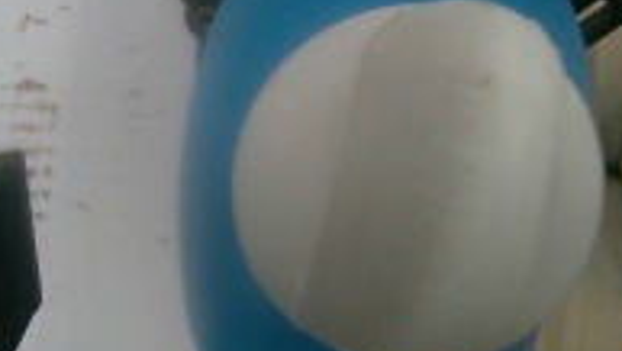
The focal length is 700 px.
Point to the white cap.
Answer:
(410, 185)

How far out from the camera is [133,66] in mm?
355

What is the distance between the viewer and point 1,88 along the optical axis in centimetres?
35.1

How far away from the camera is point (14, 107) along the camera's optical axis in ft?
1.156

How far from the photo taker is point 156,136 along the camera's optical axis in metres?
0.357

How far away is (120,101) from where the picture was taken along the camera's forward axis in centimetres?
35.5

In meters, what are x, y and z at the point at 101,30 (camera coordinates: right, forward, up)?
(-0.109, 0.353, 0.075)

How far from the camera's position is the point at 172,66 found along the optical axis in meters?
0.356

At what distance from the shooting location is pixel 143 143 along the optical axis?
0.357m

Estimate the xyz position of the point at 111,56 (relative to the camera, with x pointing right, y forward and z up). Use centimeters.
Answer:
(-10.4, 35.4, 6.2)

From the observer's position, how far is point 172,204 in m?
0.360
